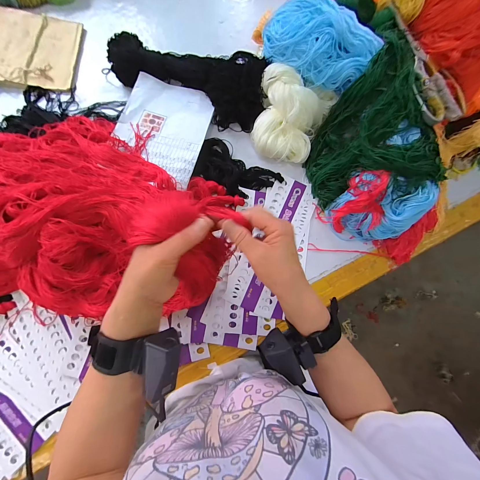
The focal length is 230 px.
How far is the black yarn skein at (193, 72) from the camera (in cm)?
41.5
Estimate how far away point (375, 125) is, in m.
0.32
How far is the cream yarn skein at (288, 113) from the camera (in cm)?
39.5
